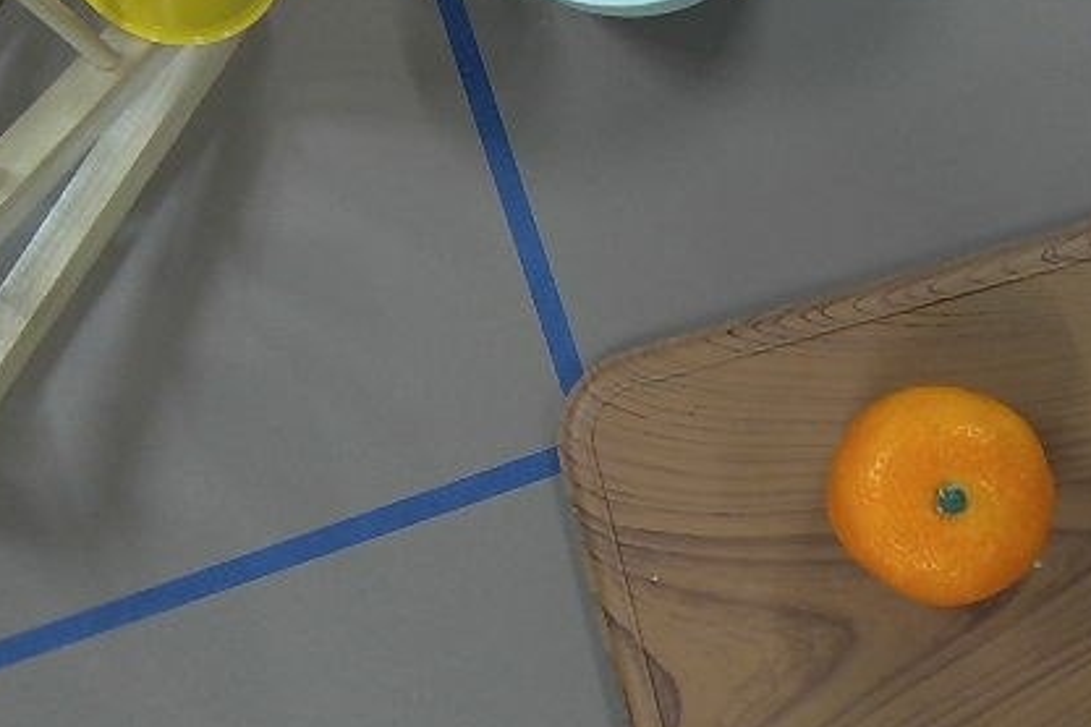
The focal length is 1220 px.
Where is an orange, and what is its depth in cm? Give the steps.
Position in the image: (943, 490)
Endpoints: (843, 443), (1042, 543)
Span in pixels = √((1042 − 843)² + (543 − 443)²) = 223 px
Real span ≈ 6.7 cm
Depth = focal length × real span ÷ span in pixels = 1220 × 6.7 ÷ 223 = 36.7 cm
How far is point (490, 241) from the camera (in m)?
0.47
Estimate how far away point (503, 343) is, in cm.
45.7
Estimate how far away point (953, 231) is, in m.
0.45
